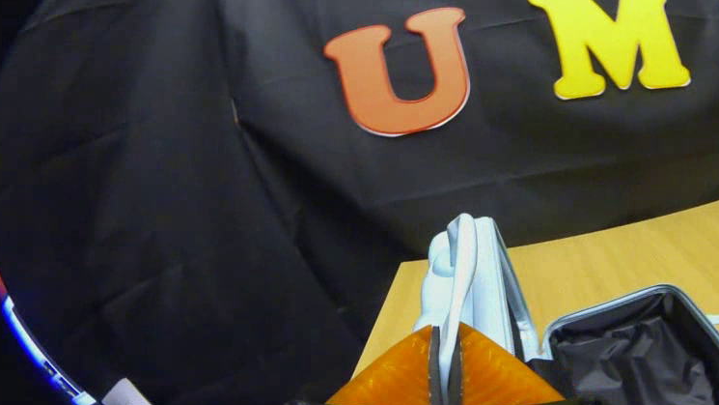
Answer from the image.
**Question:** What depth does the camera see the spot at pixel column 225, row 192 at?
**Answer:** 0.696 m

**Question:** how far away is the spot at pixel column 201, row 269 from the camera in this shot
**Answer:** 0.643 m

**Question:** From the spot at pixel column 655, row 387, how far is the spot at pixel column 225, row 192?
**Answer:** 0.879 m

**Question:** Tell me if the spot at pixel column 395, row 30 is nearer to the camera than 0.2 m. Reply YES or NO.
**Answer:** NO

**Question:** How far would I have to move to get from the spot at pixel column 201, row 269 to the spot at pixel column 395, row 30 in a straight line?
**Answer:** 0.727 m

**Question:** Hey, which is nearer the camera, the spot at pixel column 655, row 387 or the spot at pixel column 308, row 122?
**Answer:** The spot at pixel column 655, row 387

**Question:** Is the spot at pixel column 297, row 245 located more distant from the camera compared to the spot at pixel column 636, row 133? Reply YES or NO.
**Answer:** YES

**Question:** How far is the spot at pixel column 636, row 133 to the spot at pixel column 308, row 122?
**Answer:** 0.733 m

